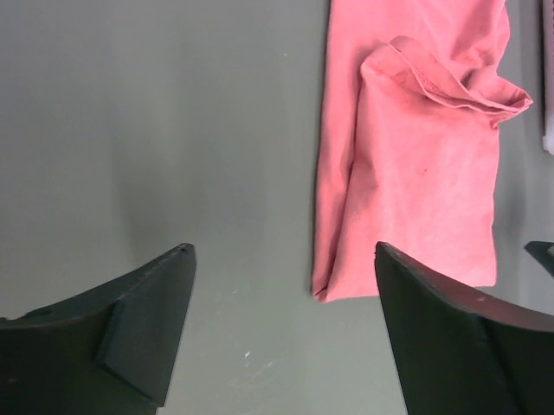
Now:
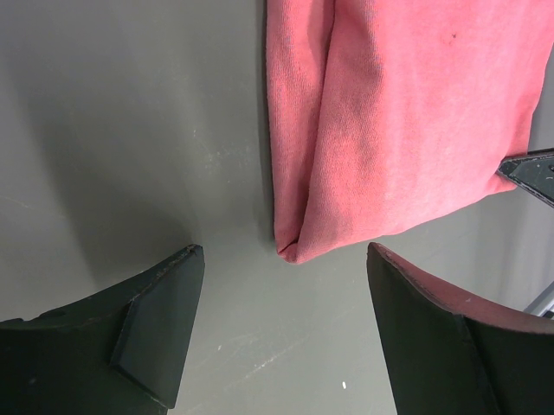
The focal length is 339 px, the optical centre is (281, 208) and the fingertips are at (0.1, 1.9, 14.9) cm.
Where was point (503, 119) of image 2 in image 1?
[471, 228]
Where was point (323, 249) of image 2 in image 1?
[344, 292]
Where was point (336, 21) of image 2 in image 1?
[355, 158]
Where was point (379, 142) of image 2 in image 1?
[379, 224]
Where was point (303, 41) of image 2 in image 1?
[337, 168]
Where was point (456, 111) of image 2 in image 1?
[430, 214]
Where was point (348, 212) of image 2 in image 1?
[360, 267]
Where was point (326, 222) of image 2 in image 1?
[346, 272]
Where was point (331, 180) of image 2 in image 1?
[350, 244]
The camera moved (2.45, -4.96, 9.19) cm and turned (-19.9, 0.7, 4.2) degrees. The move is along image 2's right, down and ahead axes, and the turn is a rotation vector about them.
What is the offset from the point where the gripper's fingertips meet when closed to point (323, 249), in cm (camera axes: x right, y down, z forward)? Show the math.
In image 1: (344, 292)
Lens distortion: small
With the camera's turn undone = (344, 292) rotated by (19.9, -0.7, -4.2) degrees = (340, 168)
Shift in y = 168 - 249 = -81 px
Pixels from centre = 168 - 208 = -40 px
Depth = (focal length * move down - pixels from centre * move ahead) / shift = (339 * (-4.96) - (-40) * 9.19) / (-81) = (-1681.44 - (-367.6)) / (-81) = -1313.84 / (-81) = 16.2 cm
Right of the camera = (x - centre x) * depth / focal length = (323 - 281) * 16.2 / 339 = 2.0 cm
Down from the camera = (y - centre y) * depth / focal length = (249 - 208) * 16.2 / 339 = 2.0 cm
Offset = (right, down, depth) - fingertips = (2.0, 2.0, 16.2) - (0.1, 1.9, 14.9) = (1.9, 0.1, 1.3) cm
Between the fingers? maybe
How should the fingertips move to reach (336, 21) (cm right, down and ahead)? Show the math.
In image 1: (355, 158)
Lens distortion: small, but the parallax is too slight for a reliable depth
Estimated depth: about 13.9 cm
Right of the camera = (x - centre x) * depth / focal length = (336 - 281) * 13.9 / 339 = 2.3 cm
Down from the camera = (y - centre y) * depth / focal length = (21 - 208) * 13.9 / 339 = -7.7 cm
Offset = (right, down, depth) - fingertips = (2.3, -7.7, 13.9) - (0.1, 1.9, 14.9) = (2.2, -9.6, -1.0) cm
Between the fingers? no
